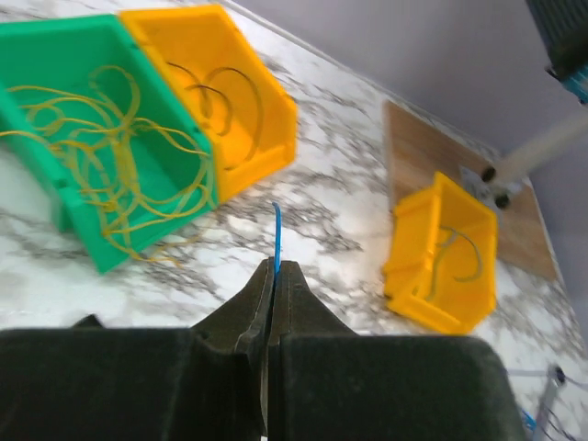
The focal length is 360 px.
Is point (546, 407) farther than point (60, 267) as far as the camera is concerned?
Yes

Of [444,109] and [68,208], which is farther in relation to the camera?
[444,109]

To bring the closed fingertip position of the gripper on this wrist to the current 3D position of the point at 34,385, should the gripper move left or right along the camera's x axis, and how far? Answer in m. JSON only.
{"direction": "left", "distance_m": 0.016}

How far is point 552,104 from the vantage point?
0.701m

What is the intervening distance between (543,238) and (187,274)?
0.738 meters

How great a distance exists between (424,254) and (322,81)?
0.319 m

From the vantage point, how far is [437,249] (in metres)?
0.523

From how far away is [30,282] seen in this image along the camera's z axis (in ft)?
0.878

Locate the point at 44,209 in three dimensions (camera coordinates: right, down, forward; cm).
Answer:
(-20.6, -1.2, 29.1)

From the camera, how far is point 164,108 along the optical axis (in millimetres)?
304

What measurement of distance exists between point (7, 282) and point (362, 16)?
55.8cm

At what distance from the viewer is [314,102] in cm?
53.1

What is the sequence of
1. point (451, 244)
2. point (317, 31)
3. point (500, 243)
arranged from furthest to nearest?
point (500, 243)
point (317, 31)
point (451, 244)

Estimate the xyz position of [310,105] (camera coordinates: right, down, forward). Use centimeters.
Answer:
(2.0, -17.4, 52.2)

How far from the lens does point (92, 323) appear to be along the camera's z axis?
264mm

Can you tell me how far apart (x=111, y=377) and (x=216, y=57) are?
0.422 metres

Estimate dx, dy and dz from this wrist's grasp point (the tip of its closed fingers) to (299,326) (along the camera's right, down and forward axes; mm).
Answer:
(7, 4, -69)

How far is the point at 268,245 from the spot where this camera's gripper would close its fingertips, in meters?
0.245

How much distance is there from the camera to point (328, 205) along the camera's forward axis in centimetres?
46.4

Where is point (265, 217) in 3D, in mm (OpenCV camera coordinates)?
(-35, -8, 405)

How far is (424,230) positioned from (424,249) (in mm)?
32

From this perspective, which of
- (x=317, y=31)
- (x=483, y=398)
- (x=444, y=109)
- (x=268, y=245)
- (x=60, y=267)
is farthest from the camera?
(x=444, y=109)

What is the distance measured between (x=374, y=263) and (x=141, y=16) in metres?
0.369

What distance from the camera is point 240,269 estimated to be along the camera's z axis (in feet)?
1.193

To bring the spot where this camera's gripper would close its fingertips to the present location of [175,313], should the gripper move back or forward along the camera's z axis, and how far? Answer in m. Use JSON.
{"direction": "forward", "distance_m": 0.165}

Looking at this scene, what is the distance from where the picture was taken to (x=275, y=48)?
53.0 centimetres
